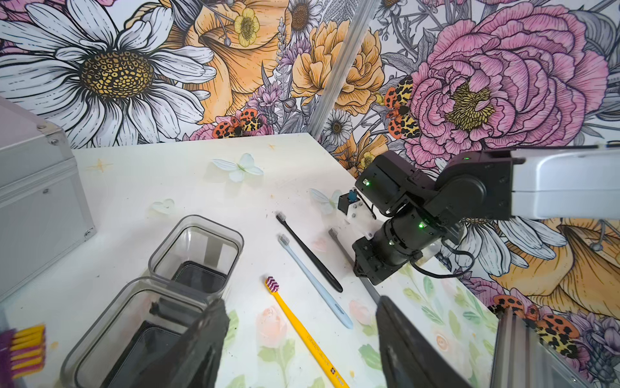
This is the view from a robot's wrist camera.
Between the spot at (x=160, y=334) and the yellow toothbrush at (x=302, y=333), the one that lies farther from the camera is the yellow toothbrush at (x=302, y=333).
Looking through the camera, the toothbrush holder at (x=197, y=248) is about 29.0 cm away.
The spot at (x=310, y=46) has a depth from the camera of 59.9 cm.
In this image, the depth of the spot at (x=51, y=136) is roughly 20.7 cm.
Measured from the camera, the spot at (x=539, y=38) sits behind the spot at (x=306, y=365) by 12.3 cm.
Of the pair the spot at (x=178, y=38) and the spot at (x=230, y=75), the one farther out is the spot at (x=230, y=75).
